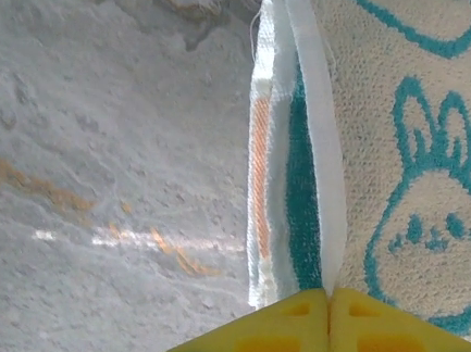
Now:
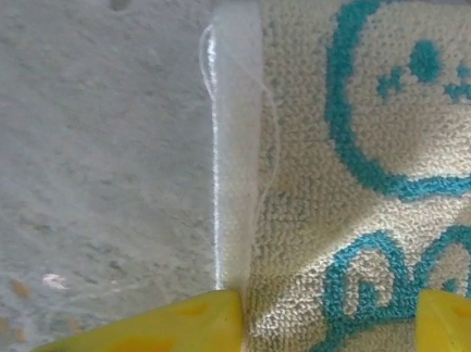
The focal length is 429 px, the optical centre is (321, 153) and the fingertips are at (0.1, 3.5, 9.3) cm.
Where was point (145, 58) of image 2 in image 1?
[203, 78]
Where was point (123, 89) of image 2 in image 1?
[190, 95]
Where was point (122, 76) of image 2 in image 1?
[190, 88]
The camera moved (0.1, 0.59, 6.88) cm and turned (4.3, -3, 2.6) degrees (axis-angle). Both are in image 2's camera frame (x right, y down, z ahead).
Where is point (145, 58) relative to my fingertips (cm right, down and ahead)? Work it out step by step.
Same point in image 1: (203, 78)
Lens distortion: small
Without the rotation = (203, 78) rotated by (-4.3, 3, -2.6) degrees = (225, 116)
Parallax in x = 225 - 145 = 80 px
Pixels from centre = 225 - 321 = -96 px
Depth = (focal length · move right - pixels from centre · move ahead) / parallax = (429 · 0.1 - (-96) · 6.88) / 80 = (42.9 - (-660.48)) / 80 = 703.38 / 80 = 8.8 cm
Right of the camera = (x - centre x) · depth / focal length = (145 - 321) · 8.8 / 429 = -3.6 cm
Down from the camera = (y - centre y) · depth / focal length = (58 - 153) · 8.8 / 429 = -1.9 cm
From the fingertips = (right, down, depth) - fingertips = (-3.6, -1.9, 8.8) - (0.1, 3.5, 9.3) = (-3.7, -5.4, -0.5) cm
If I closed now, would that point be between the fingertips? no
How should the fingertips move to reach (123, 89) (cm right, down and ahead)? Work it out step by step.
Same point in image 1: (190, 95)
Lens distortion: small
Without the rotation = (190, 95) rotated by (-4.3, 3, -2.6) degrees = (213, 133)
Parallax in x = 213 - 123 = 90 px
Pixels from centre = 213 - 321 = -108 px
Depth = (focal length · move right - pixels from centre · move ahead) / parallax = (429 · 0.1 - (-108) · 6.88) / 90 = (42.9 - (-743.04)) / 90 = 785.94 / 90 = 8.7 cm
Right of the camera = (x - centre x) · depth / focal length = (123 - 321) · 8.7 / 429 = -4.0 cm
Down from the camera = (y - centre y) · depth / focal length = (89 - 153) · 8.7 / 429 = -1.3 cm
From the fingertips = (right, down, depth) - fingertips = (-4.0, -1.3, 8.7) - (0.1, 3.5, 9.3) = (-4.1, -4.8, -0.6) cm
If I closed now, would that point be between the fingertips? no
